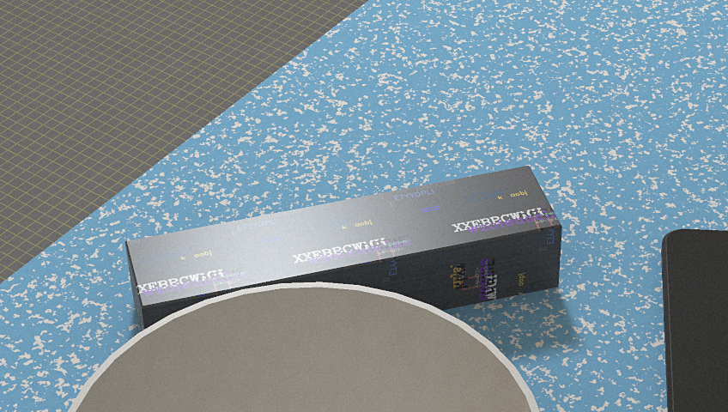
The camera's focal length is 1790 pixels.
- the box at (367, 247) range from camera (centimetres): 77
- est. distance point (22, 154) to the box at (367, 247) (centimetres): 121
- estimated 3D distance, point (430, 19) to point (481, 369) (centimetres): 31
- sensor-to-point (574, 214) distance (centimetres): 84
